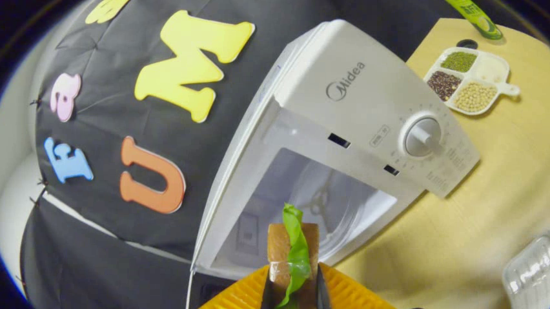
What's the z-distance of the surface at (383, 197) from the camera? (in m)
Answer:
Around 0.268 m
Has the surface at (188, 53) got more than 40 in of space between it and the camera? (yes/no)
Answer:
No
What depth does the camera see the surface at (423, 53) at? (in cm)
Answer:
Around 33.1 cm
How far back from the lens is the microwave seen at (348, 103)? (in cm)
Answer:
Around 12.2 cm
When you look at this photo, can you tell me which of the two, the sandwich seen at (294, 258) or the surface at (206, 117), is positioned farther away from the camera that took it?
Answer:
The surface at (206, 117)
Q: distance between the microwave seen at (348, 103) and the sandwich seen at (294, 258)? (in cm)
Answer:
Around 11.3 cm
